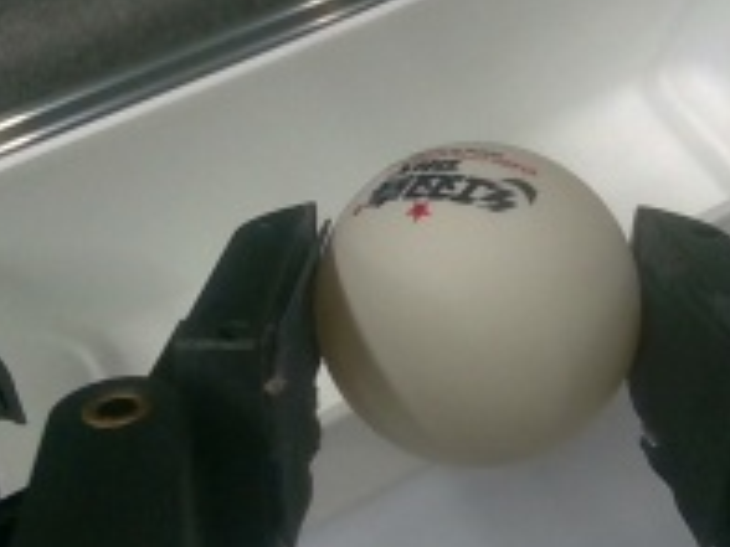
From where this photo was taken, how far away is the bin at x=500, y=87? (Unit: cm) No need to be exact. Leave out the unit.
27
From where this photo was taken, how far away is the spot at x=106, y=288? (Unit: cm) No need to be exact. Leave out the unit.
25
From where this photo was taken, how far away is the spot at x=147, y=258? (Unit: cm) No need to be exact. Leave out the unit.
25
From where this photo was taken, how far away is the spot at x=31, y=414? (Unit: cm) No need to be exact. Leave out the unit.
23
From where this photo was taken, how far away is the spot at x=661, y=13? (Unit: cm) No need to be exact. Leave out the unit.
28
